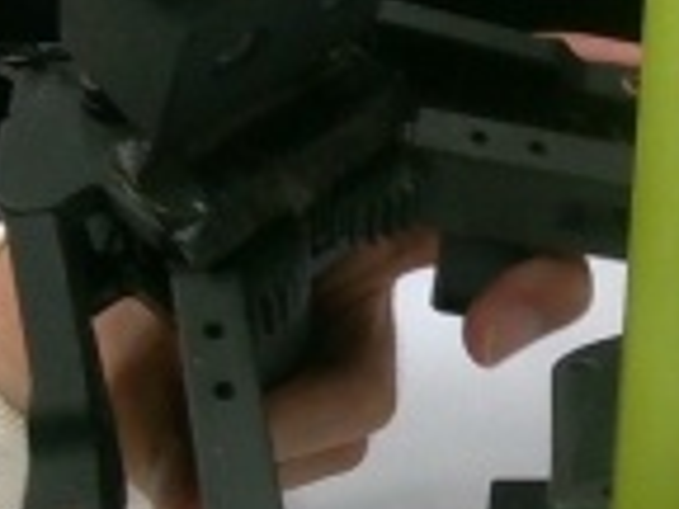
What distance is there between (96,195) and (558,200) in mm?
72

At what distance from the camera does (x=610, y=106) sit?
0.189m

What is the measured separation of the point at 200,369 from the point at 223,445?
11mm

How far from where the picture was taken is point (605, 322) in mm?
384

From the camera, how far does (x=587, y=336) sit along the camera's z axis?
38.1cm

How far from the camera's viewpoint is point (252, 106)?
173 mm

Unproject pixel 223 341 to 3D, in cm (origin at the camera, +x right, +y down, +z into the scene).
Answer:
(-1.5, 1.2, 14.6)

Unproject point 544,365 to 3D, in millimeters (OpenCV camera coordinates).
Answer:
(76, 41, 376)

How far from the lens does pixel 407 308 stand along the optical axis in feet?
1.442

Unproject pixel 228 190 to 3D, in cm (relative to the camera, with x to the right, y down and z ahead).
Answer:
(-1.6, -0.9, 16.4)

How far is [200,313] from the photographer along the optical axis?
0.149 metres

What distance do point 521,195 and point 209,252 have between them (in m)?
0.052

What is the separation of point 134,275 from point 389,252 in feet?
0.159

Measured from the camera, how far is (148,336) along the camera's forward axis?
169mm

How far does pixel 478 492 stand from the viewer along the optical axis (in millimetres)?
333

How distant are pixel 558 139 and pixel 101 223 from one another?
76mm

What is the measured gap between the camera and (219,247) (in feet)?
0.530
